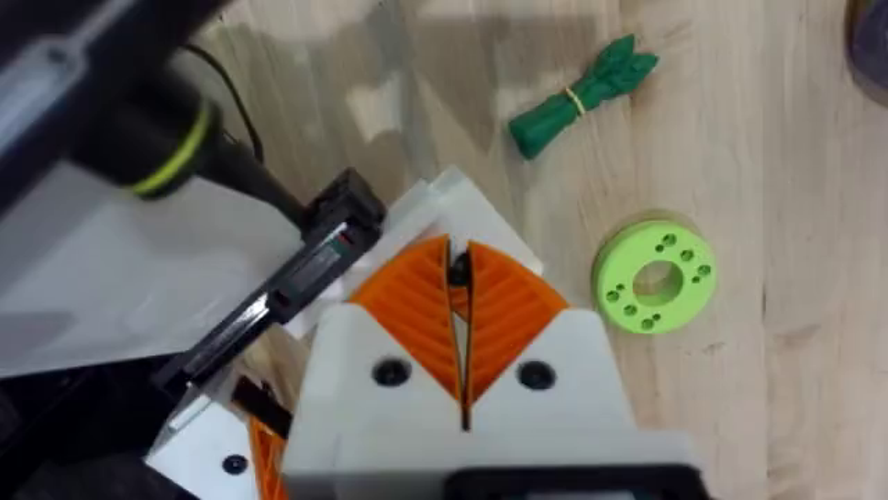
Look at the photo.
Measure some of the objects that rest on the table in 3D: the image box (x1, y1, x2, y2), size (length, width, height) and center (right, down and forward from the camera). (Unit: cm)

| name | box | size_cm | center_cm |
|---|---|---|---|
| green asparagus bundle | [509, 35, 659, 160] | [9.9, 2.8, 2.7] | [8.8, -10.2, 33.3] |
| lime green round disc | [592, 221, 716, 335] | [9.0, 8.6, 2.1] | [15.6, 1.9, 38.6] |

